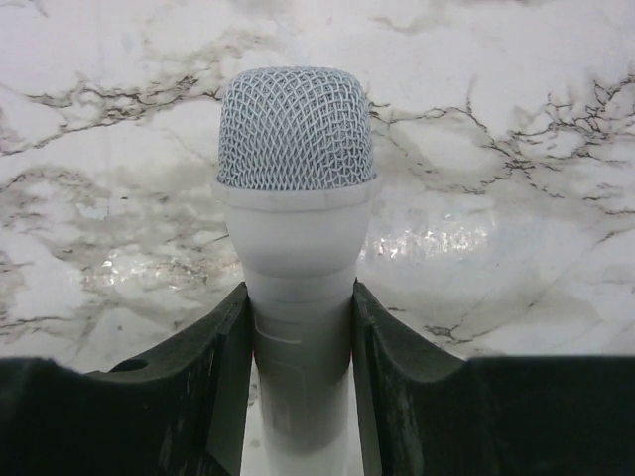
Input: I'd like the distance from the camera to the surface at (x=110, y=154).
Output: 0.191 m
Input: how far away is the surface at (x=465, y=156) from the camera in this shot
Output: 0.194 m
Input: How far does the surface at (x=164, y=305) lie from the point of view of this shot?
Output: 0.193 m
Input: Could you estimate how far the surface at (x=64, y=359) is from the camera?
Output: 0.192 m
